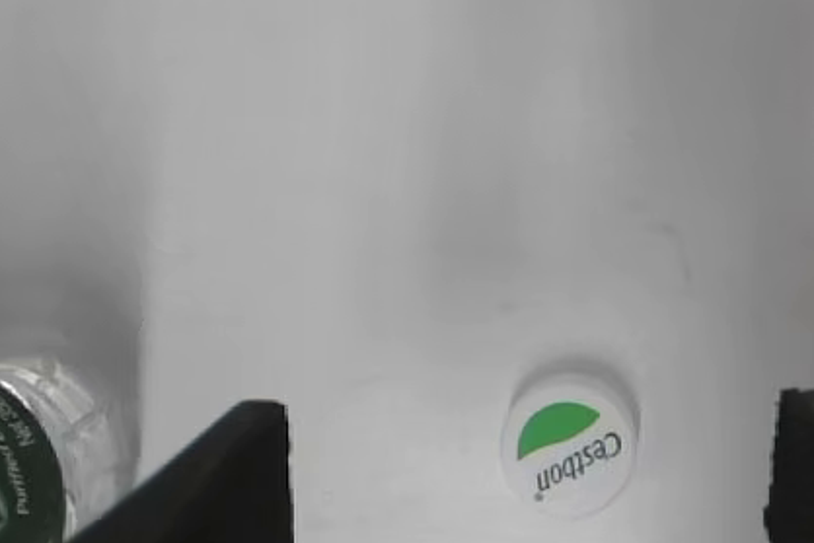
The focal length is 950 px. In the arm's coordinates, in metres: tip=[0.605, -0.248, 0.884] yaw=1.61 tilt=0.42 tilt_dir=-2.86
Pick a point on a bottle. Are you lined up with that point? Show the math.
Bottle: pixel (24, 456)
Spot straight below the gripper: (565, 378)
Error right in the image: about -0.106 m
Error up in the image: about -0.014 m
Image right, in the arm's axes = (cos(yaw), sin(yaw)) = (cos(1.61), sin(1.61)) = (-0.039, 0.999)
Image up, in the arm's axes = (-sin(yaw), cos(yaw)) = (-0.999, -0.039)
Move = error right * image right + error up * image up = -0.106 * (-0.039, 0.999) + (-0.014) * (-0.999, -0.039) = (0.018, -0.105) m
New position = tip + move = (0.605, -0.248) + (0.018, -0.105) = (0.623, -0.353) m
Length of the move = sqrt(0.018^2 + (-0.105)^2) = 0.107 m
Lined up (within 0.02 m)? 0.107 >= 0.02, so no
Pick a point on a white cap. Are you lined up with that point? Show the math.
White cap: pixel (569, 436)
Spot straight below the gripper: (565, 378)
Error right in the image: about 0.002 m
Error up in the image: about -0.012 m
Image right, in the arm's axes = (cos(yaw), sin(yaw)) = (cos(1.61), sin(1.61)) = (-0.039, 0.999)
Image up, in the arm's axes = (-sin(yaw), cos(yaw)) = (-0.999, -0.039)
Move = error right * image right + error up * image up = 0.002 * (-0.039, 0.999) + (-0.012) * (-0.999, -0.039) = (0.012, 0.002) m
New position = tip + move = (0.605, -0.248) + (0.012, 0.002) = (0.617, -0.246) m
Length of the move = sqrt(0.012^2 + 0.002^2) = 0.012 m
Lined up (within 0.02 m)? 0.012 < 0.02, so yes
